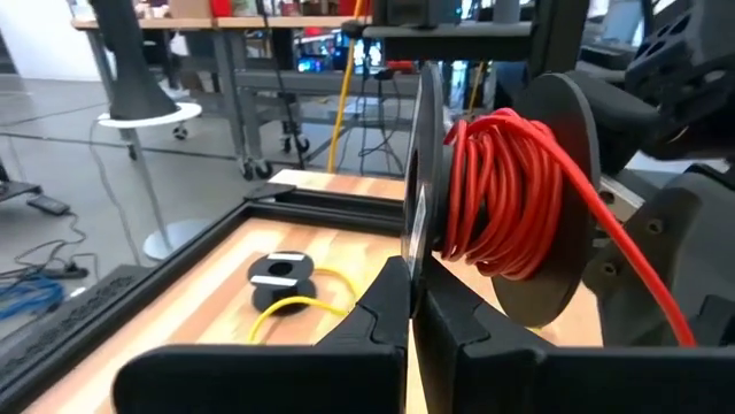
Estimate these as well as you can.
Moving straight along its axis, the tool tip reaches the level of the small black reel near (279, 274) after 9.3 inches.
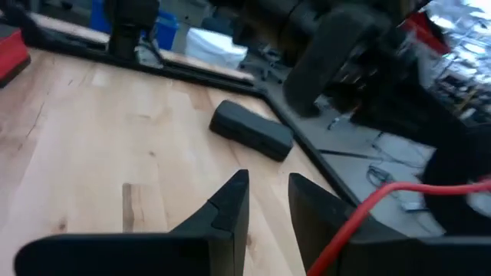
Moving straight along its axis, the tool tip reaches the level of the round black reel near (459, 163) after 1.4 inches.
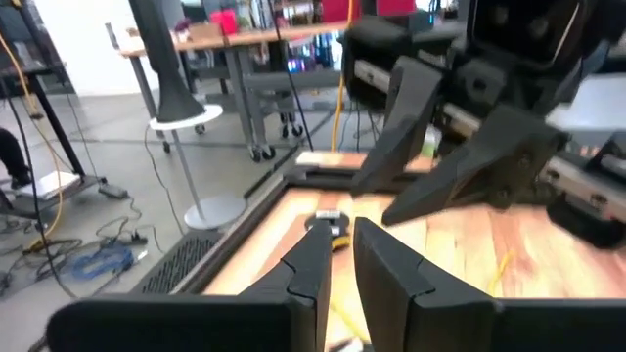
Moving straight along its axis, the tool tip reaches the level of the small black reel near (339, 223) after 12.4 inches.
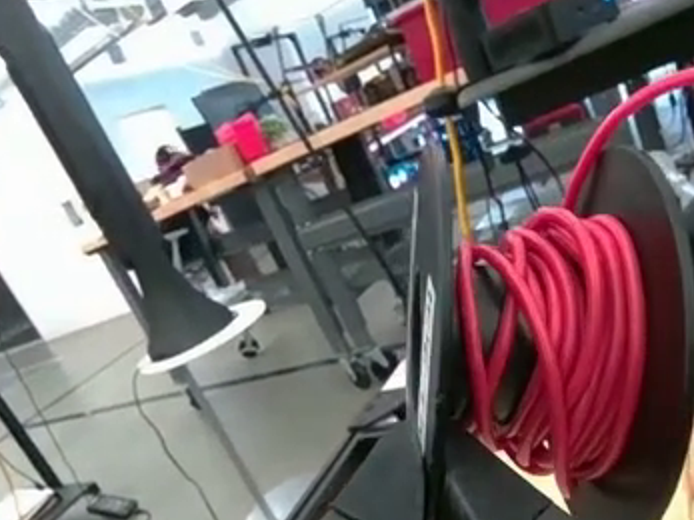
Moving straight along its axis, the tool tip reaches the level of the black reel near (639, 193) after 0.9 inches.
